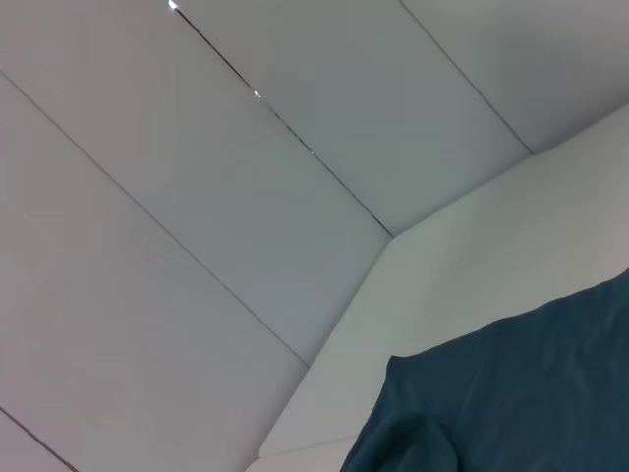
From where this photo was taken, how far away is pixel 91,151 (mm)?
The depth is 1075mm.
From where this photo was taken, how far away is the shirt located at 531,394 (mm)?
The depth is 546mm.
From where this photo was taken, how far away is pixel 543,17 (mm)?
The depth is 915mm.
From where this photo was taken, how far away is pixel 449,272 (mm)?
The depth is 933mm.
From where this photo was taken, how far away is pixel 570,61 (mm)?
The depth is 933mm.
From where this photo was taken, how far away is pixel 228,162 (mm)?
The depth is 1230mm.
